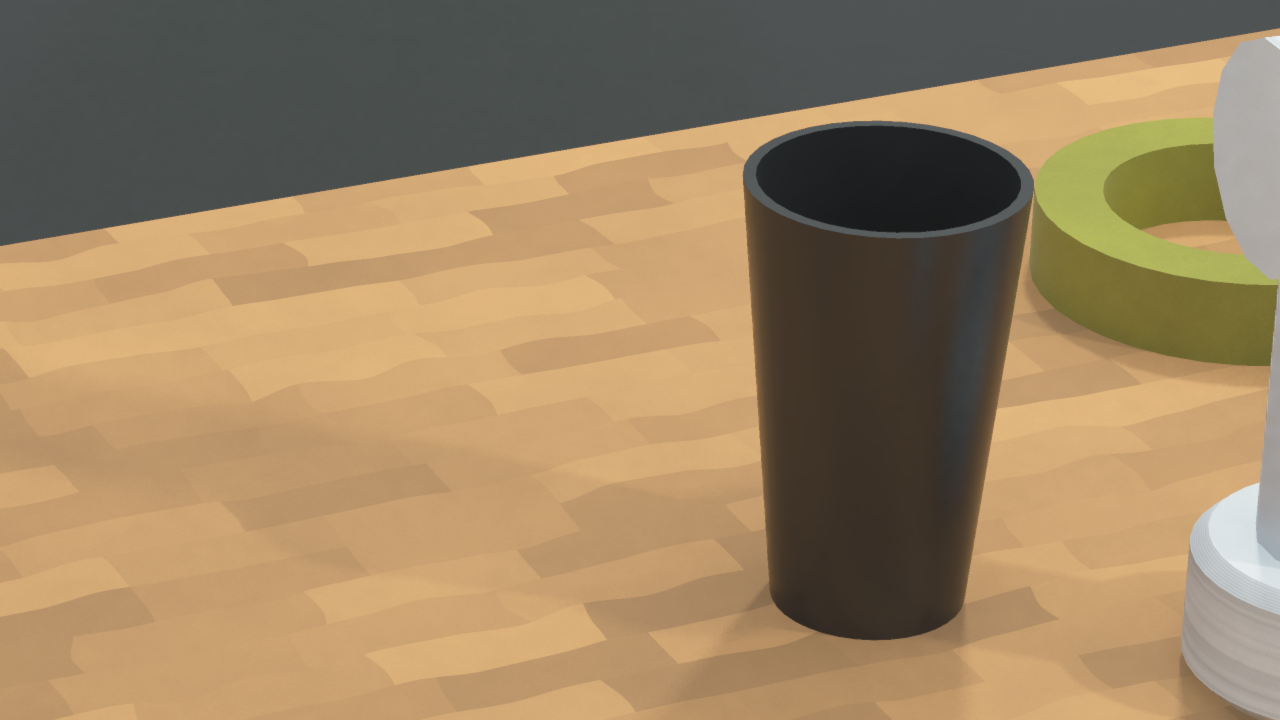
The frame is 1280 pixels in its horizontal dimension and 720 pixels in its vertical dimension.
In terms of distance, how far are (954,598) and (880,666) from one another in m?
0.030

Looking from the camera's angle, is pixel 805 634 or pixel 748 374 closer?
pixel 805 634

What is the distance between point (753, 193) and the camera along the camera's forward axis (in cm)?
101.9

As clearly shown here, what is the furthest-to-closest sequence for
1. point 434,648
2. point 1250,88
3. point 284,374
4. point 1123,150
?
point 1123,150, point 284,374, point 434,648, point 1250,88

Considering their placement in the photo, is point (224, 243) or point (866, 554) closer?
point (866, 554)

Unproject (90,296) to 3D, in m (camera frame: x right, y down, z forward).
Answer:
(-0.150, -0.017, 1.216)

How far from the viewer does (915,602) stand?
1.053 meters

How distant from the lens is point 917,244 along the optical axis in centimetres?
100.0

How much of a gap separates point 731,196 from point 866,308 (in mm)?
281

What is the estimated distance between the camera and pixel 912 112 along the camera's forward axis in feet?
4.414

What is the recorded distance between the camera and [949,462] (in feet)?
3.398

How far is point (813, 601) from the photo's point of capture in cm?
105.5

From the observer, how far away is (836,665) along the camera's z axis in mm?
1045

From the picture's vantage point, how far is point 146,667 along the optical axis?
3.401ft

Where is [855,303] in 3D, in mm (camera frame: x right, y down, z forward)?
(49, -13, 1009)

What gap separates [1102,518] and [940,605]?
7.3 centimetres

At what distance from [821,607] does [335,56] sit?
2.269 metres
